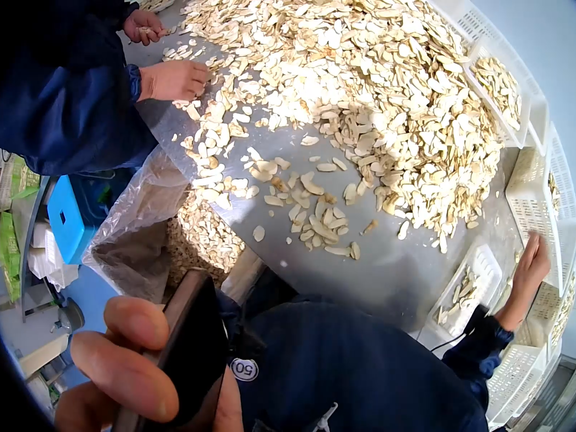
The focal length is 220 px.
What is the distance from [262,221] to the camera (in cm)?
39.6

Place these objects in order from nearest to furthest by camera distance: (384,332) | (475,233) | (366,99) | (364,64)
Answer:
(384,332), (364,64), (366,99), (475,233)

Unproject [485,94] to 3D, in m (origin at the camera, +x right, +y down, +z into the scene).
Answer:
(0.343, -0.220, 0.224)

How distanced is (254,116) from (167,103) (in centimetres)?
21.7

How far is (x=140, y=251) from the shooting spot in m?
0.611

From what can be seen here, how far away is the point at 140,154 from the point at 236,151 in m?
0.442

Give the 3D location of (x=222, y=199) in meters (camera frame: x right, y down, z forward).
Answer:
(-0.120, -0.031, 0.392)

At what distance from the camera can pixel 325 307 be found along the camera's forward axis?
27.3cm

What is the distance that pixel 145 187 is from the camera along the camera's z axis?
554mm

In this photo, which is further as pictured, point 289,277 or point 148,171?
point 148,171

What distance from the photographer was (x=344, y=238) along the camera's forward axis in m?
0.404

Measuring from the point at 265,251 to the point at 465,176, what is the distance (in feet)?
1.403

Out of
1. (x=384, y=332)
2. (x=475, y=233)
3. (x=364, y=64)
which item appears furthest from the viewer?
(x=475, y=233)

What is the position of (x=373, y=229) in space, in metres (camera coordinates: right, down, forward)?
(0.167, 0.027, 0.409)

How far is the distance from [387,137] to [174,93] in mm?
400

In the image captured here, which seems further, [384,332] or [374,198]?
[374,198]

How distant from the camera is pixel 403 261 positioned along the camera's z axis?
40.9cm

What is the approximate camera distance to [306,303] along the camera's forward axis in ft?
0.952

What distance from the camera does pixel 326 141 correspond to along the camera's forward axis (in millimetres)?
410

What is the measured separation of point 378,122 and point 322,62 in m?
0.159

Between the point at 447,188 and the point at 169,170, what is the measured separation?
2.385 feet

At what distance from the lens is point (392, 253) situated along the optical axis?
1.333 feet

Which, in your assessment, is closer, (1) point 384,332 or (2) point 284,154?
(1) point 384,332
